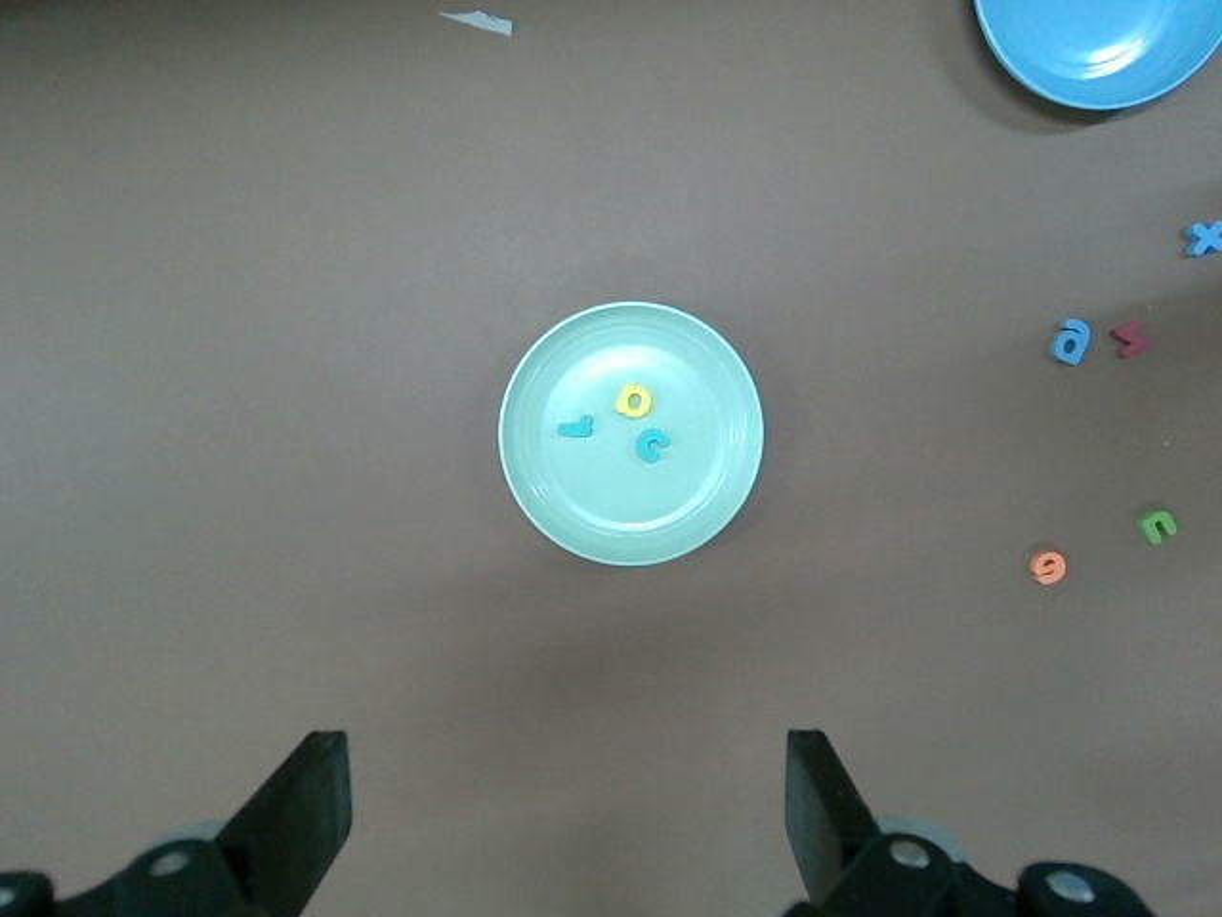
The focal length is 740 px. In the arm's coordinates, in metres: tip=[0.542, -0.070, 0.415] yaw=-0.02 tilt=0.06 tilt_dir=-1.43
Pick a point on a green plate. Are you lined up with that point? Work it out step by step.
Green plate: at (625, 488)
Spot straight below the gripper: (599, 471)
Gap right in the picture ≈ 0.019 m
Gap up in the picture ≈ -0.014 m
Picture right, in the arm's axes = (cos(yaw), sin(yaw)) = (cos(-0.02), sin(-0.02)) = (1.000, -0.020)
Picture up, in the arm's axes = (-sin(yaw), cos(yaw)) = (0.020, 1.000)
Move = gap right × picture right + gap up × picture up = 0.019 × (1.000, -0.020) + (-0.014) × (0.020, 1.000) = (0.019, -0.014) m
Target = tip + move = (0.542, -0.070) + (0.019, -0.014) = (0.561, -0.084) m
Distance to move = √(0.019² + (-0.014)²) = 0.024 m
Lined up (within 0.02 m)? 0.024 ≥ 0.02, so no
